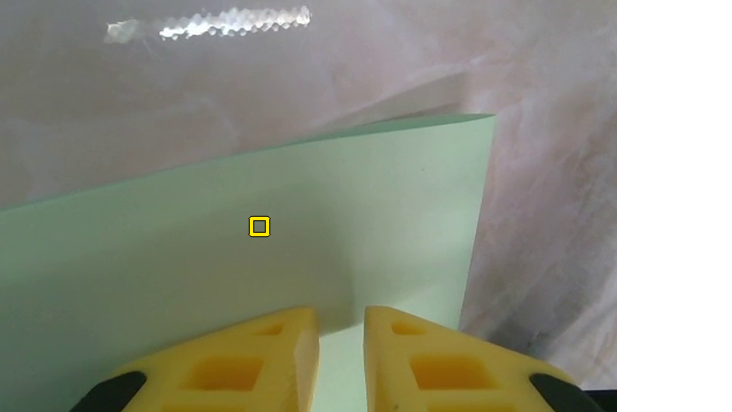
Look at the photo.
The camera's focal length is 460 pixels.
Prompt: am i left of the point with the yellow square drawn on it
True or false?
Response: False.

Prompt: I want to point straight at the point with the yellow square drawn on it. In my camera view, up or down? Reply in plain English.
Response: It has to go up to point at the point with the yellow square drawn on it.

